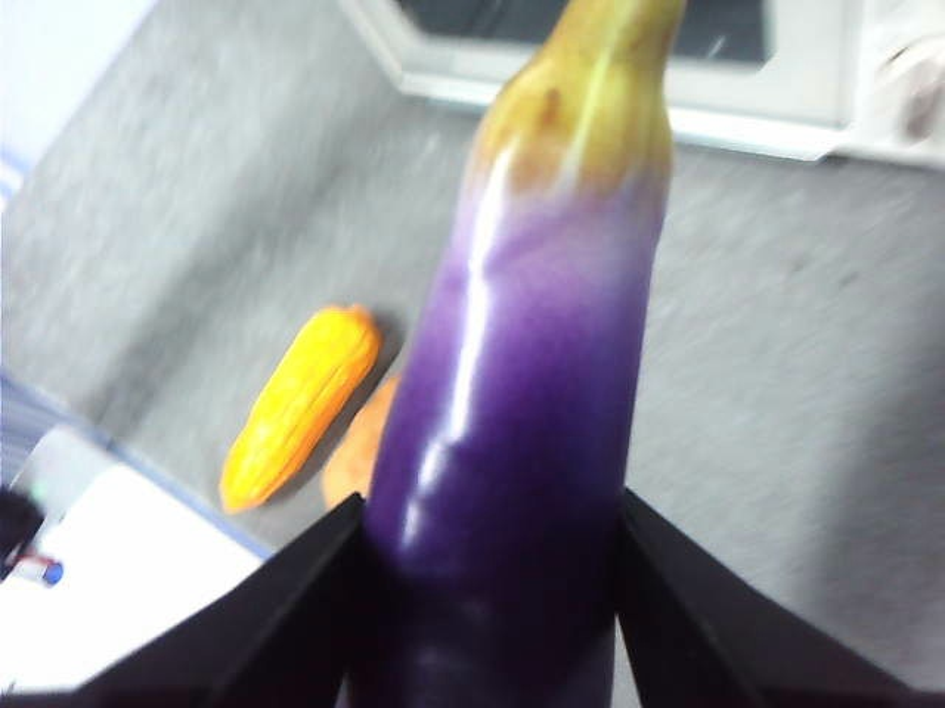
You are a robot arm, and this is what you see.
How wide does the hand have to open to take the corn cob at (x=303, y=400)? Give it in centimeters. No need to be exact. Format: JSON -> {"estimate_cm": 4}
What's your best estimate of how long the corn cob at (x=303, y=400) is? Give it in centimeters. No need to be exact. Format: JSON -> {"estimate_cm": 14}
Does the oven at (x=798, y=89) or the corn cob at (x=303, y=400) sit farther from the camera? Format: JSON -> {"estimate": "corn cob"}
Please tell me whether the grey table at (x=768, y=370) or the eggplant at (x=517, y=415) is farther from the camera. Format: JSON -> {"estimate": "grey table"}
